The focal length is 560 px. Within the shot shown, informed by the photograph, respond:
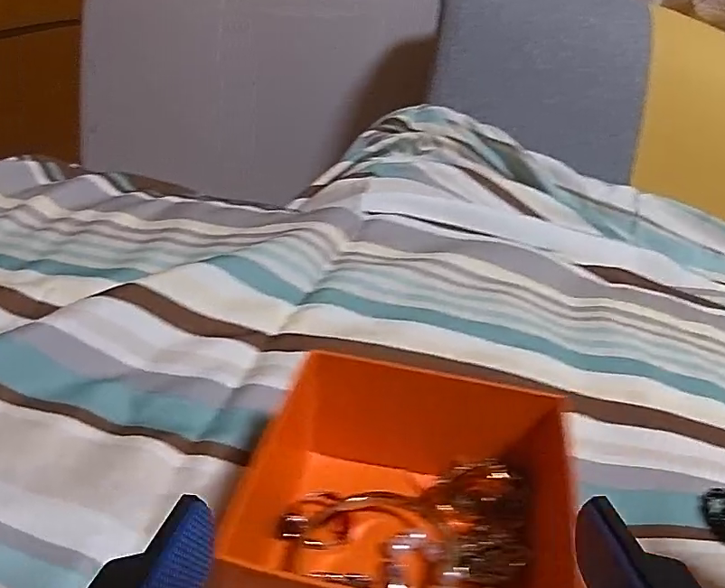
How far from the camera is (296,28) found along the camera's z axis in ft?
3.930

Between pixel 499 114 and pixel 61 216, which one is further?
pixel 499 114

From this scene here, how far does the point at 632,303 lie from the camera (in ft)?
1.357

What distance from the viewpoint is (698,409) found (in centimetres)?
29.9

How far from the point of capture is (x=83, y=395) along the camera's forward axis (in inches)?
9.93

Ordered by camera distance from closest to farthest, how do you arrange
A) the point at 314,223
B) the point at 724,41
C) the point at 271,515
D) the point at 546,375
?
the point at 271,515
the point at 546,375
the point at 314,223
the point at 724,41

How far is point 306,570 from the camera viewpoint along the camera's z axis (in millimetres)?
182

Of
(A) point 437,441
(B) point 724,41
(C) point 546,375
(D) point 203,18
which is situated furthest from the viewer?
(D) point 203,18

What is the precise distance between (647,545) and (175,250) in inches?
13.70

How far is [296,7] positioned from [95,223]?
0.971m

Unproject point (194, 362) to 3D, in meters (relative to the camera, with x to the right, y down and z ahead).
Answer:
(-0.088, 0.034, 0.281)

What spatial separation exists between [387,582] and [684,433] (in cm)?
20.5

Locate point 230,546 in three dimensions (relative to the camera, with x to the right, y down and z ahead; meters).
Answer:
(-0.036, 0.067, 0.135)

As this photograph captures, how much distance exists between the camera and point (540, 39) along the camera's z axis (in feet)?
2.831

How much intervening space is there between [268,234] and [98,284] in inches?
5.01

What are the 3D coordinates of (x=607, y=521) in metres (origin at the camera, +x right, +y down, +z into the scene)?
(0.046, 0.042, 0.091)

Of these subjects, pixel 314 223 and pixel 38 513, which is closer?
pixel 38 513

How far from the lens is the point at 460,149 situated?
0.766 metres

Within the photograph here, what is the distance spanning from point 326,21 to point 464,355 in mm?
1106

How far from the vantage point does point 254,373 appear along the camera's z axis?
27.9 centimetres

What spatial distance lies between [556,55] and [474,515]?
2.893 ft

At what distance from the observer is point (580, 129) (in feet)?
2.899

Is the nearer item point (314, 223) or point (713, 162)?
point (314, 223)
